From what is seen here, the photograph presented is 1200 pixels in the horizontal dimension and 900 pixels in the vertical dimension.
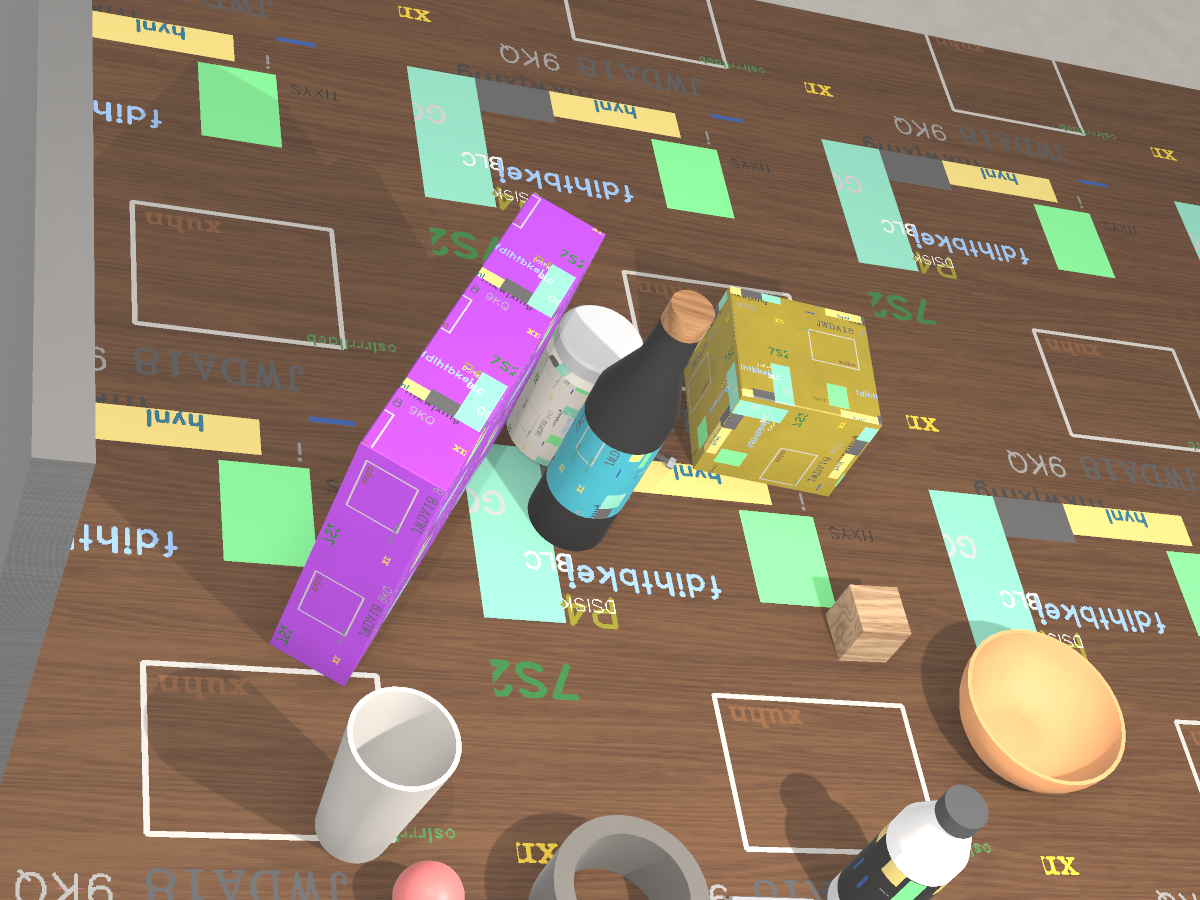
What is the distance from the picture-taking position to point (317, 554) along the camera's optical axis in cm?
120.4

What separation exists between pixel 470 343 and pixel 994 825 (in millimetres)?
523

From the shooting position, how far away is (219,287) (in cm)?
144.8

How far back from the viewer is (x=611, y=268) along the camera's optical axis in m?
1.612

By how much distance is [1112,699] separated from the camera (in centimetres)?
145.1

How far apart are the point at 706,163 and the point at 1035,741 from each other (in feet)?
1.903

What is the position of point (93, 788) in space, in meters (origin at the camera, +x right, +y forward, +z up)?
(-0.297, 1.178, -0.198)

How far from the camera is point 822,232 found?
1.737 metres

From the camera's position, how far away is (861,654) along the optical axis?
144.6 cm

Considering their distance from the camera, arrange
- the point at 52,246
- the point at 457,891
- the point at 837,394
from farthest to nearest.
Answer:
the point at 837,394 > the point at 457,891 > the point at 52,246

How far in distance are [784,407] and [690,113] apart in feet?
1.361

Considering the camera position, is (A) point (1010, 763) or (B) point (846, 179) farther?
(B) point (846, 179)

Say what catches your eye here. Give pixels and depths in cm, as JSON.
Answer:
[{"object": "box", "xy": [781, 393], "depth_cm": 145.8}, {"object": "cup", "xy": [396, 753], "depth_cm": 120.1}]

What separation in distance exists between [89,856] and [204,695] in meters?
0.131

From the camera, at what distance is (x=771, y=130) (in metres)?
1.798

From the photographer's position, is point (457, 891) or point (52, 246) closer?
point (52, 246)

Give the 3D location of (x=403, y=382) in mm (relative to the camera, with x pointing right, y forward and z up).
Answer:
(-114, 1164, 39)

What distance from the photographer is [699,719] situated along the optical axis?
4.493 ft
